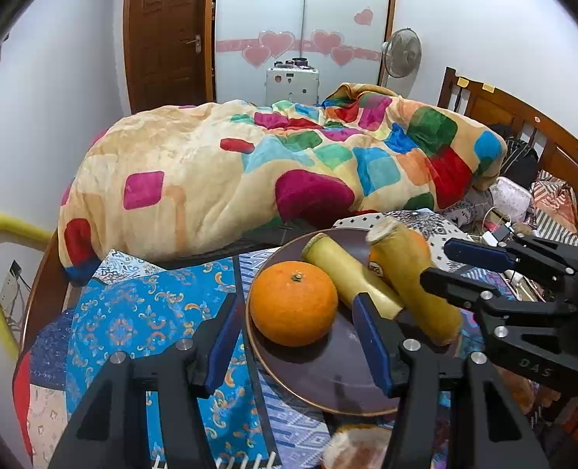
[request] Work out how far the point at (496,260) is from the camera's viewpoint.
[reply] 12.2 cm
[request] Work out how far the point at (492,136) is from the camera's viewpoint.
[reply] 42.9 cm
[request] Work out how far the point at (264,378) is from the camera's viewpoint.
[reply] 16.2 cm
